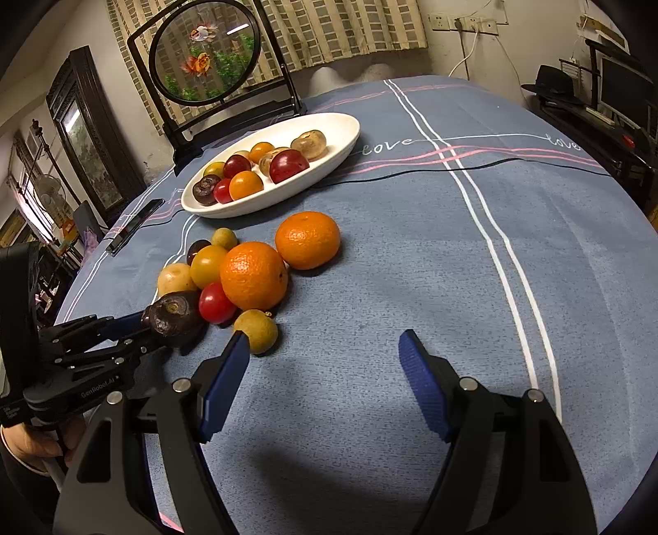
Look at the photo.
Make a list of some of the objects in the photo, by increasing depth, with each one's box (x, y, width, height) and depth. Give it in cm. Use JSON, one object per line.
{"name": "orange tangerine", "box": [275, 211, 66, 59], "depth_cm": 15.8}
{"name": "red cherry tomato", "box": [199, 282, 37, 42], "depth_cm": 16.0}
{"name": "red grape", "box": [186, 240, 25, 26], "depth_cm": 21.6}
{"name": "red cherry tomato", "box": [269, 149, 41, 35], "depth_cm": 23.2}
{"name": "red cherry tomato", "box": [213, 179, 20, 25], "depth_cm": 26.7}
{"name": "red cherry tomato", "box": [223, 154, 29, 25], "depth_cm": 29.5}
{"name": "white oval plate", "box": [181, 113, 179, 106], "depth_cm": 30.3}
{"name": "black smartphone", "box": [106, 198, 59, 58], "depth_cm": 37.5}

